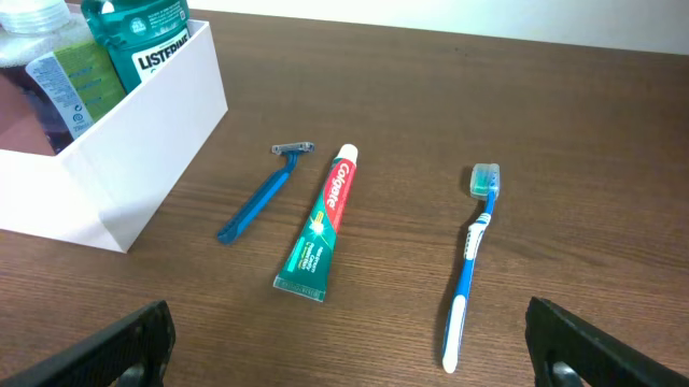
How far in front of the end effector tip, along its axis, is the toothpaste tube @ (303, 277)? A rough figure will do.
12 cm.
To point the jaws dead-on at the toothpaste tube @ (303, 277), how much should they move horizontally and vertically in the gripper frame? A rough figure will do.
Left: 3 cm, down: 8 cm.
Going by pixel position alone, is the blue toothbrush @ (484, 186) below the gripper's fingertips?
No.
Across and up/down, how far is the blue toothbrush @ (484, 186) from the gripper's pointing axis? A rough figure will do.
Right: 12 cm, down: 5 cm.
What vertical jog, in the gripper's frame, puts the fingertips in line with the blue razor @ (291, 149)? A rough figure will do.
Down: 3 cm.
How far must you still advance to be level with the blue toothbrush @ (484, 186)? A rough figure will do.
21 cm.
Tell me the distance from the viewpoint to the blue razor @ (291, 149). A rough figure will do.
33 cm.
